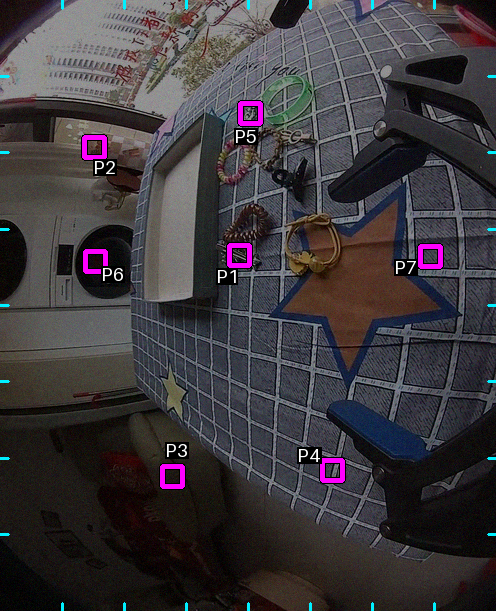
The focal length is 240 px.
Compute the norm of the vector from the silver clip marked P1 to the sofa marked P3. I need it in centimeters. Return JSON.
{"answer_cm": 118.7}
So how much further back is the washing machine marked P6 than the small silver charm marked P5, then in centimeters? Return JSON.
{"answer_cm": 91.6}
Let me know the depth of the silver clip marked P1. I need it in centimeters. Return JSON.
{"answer_cm": 25.4}
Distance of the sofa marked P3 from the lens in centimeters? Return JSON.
{"answer_cm": 87.8}
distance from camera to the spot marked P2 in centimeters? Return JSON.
{"answer_cm": 76.0}
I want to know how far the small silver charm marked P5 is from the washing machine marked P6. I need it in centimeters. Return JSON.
{"answer_cm": 134.7}
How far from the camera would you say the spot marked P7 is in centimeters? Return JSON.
{"answer_cm": 13.0}
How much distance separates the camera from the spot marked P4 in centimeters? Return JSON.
{"answer_cm": 18.2}
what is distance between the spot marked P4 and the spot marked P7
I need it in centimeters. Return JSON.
{"answer_cm": 20.9}
